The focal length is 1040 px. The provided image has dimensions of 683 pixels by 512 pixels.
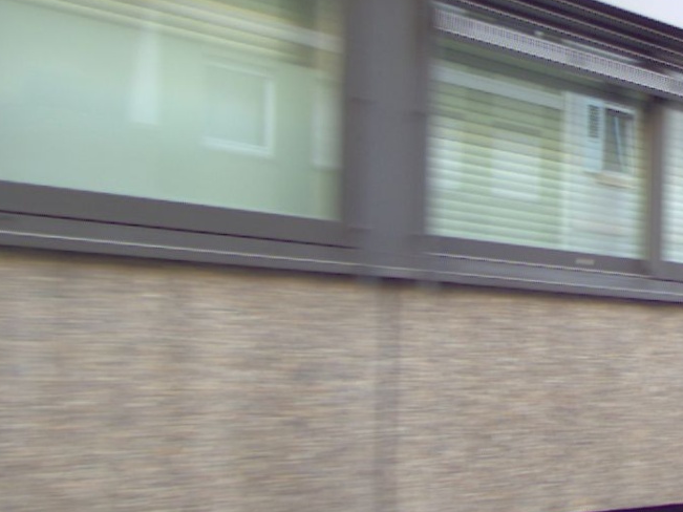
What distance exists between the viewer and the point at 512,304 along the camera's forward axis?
16.2ft

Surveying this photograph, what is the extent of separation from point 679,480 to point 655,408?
1.45 ft

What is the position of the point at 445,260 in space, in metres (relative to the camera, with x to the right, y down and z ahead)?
(0.48, 0.02, 4.76)

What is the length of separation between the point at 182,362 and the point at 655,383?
2.60m

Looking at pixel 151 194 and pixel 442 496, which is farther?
pixel 442 496

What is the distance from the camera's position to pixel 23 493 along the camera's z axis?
3855 mm

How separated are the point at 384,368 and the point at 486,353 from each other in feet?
1.85

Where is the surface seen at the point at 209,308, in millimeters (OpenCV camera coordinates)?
(-494, 205, 4214)

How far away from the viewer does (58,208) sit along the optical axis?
3.99 meters

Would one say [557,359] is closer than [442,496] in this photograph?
No

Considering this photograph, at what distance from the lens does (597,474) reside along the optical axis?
5159 mm

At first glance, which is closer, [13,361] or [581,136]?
[13,361]

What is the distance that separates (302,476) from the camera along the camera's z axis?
14.3ft

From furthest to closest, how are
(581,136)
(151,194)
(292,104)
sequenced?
(581,136)
(292,104)
(151,194)

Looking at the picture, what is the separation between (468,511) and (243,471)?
1131 millimetres

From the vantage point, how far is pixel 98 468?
13.1ft

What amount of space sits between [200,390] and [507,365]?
150 centimetres

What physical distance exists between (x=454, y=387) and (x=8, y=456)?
1877mm

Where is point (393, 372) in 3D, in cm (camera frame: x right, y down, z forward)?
(24, 50, 463)

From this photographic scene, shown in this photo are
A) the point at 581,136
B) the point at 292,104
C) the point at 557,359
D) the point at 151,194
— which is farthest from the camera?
the point at 581,136

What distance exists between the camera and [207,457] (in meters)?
4.17

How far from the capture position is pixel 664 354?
5.46m

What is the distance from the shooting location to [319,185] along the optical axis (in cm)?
473
